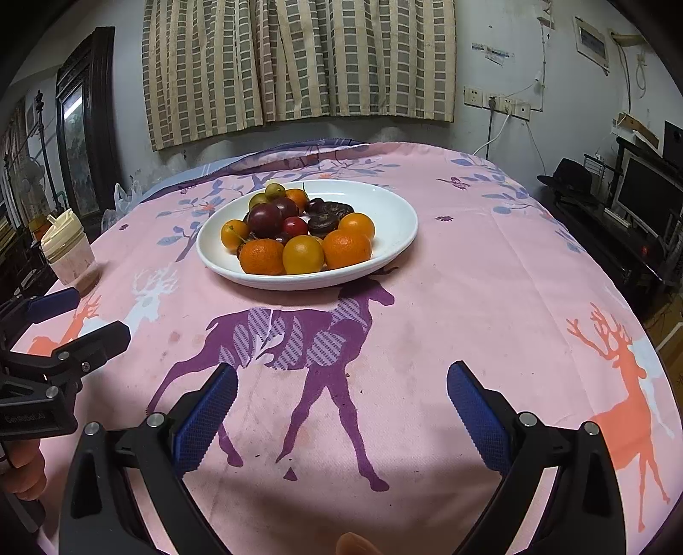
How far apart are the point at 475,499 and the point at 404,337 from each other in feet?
0.418

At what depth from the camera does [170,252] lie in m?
0.309

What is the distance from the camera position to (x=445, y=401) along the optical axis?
0.149 meters

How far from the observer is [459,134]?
0.910 meters

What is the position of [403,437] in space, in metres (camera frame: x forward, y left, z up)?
(0.135, -0.035, -0.086)

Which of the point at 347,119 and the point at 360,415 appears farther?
the point at 347,119

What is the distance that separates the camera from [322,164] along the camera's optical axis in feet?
1.873

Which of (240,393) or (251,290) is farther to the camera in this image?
(251,290)

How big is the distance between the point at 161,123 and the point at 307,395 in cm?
146.1

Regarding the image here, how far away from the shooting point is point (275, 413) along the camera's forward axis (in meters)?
0.152

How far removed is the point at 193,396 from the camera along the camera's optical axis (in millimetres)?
78

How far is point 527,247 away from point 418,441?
273mm

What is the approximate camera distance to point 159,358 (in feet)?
0.592

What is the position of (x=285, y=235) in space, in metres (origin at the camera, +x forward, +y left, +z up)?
(0.264, 0.059, 0.057)

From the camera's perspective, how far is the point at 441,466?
0.383 ft

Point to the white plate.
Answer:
[396,222]

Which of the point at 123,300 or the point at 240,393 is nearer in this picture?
the point at 240,393

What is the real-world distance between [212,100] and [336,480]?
52.34 inches
